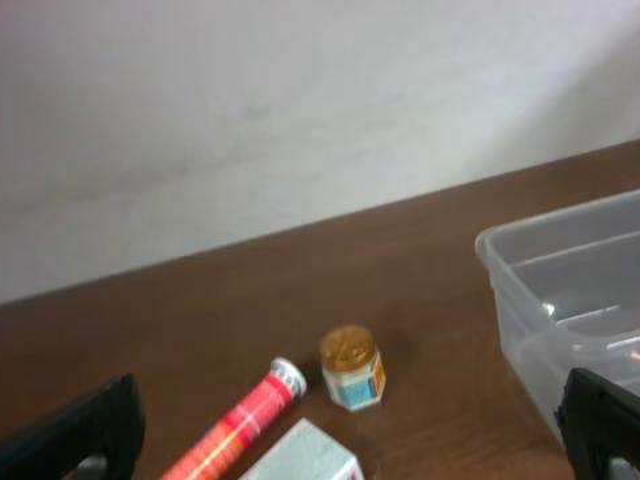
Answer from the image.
**Out of the red tube and the box located at (638, 274), which one is the farther away?
A. the box B. the red tube**
A

